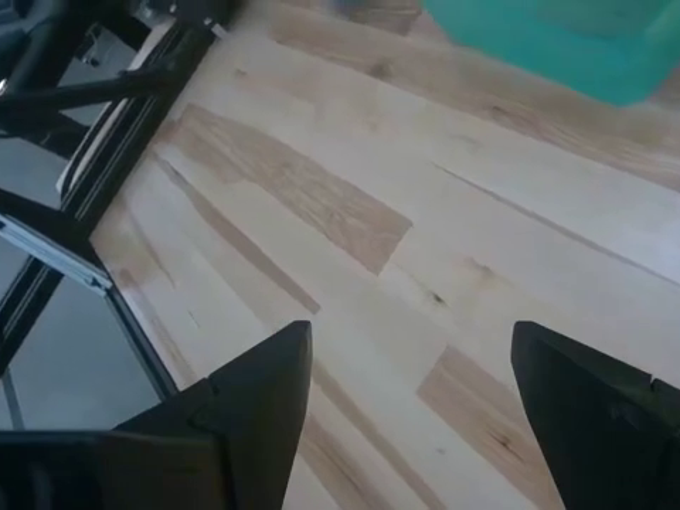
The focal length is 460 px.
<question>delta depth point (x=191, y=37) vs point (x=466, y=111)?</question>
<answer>About 24.3 centimeters.</answer>
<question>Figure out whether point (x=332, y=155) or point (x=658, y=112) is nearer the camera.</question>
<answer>Point (x=658, y=112) is closer to the camera.</answer>
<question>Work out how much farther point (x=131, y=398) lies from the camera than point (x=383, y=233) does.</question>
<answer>My estimate is 11.1 centimeters.</answer>
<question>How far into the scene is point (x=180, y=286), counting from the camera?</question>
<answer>Close to 46.0 centimeters.</answer>
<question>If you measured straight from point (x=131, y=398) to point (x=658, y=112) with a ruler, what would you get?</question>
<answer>I'd say 48.3 centimeters.</answer>
